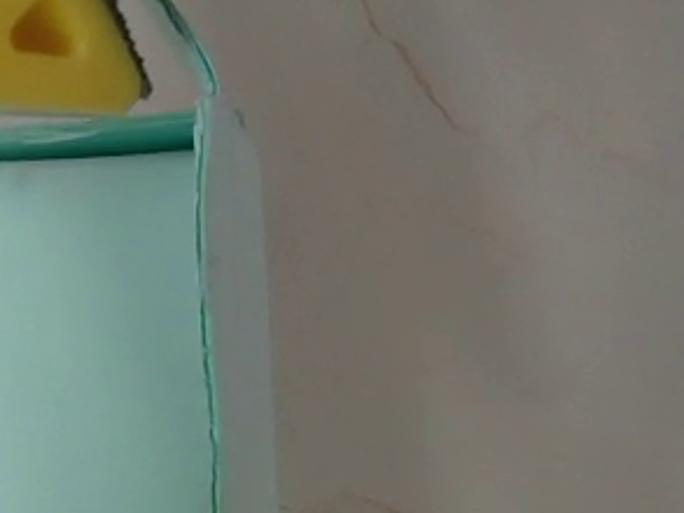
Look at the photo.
What's the camera depth reading for the point at <605, 166>? I need it in millimeters.
approximately 266 millimetres
Is it more than 570 millimetres from the camera to the point at <594, 239>? Return a boolean.
false
does the point at <559, 218> sit further than 100 millimetres away from the lens
Return a boolean.
true
depth from camera for the point at <416, 45>
I need it in millimeters.
approximately 248 millimetres
